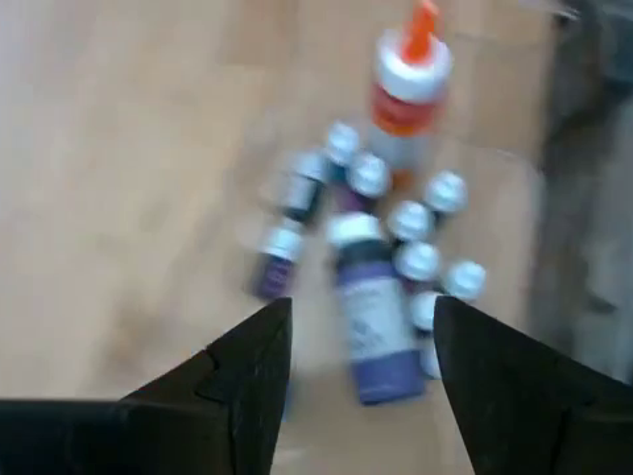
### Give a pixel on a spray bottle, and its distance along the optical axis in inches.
I can't spot any spray bottle.

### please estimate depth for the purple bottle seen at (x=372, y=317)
8 inches

